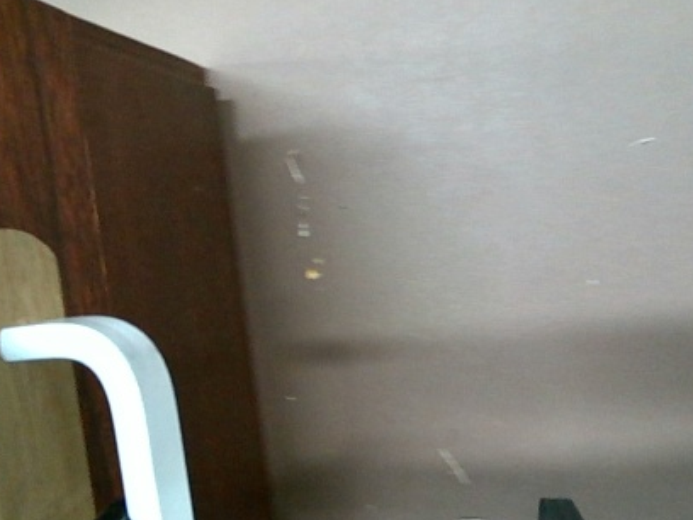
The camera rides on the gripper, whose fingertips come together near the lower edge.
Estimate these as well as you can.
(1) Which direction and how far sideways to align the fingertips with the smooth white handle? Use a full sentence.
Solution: I need to move sideways to line up with the smooth white handle, and the move is 48 millimeters to the left.
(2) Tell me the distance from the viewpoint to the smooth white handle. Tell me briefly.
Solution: The smooth white handle sits 139 millimeters from the camera.
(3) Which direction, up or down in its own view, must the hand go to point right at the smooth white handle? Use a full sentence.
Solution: To be aimed dead at the smooth white handle, I should move in my camera view up.
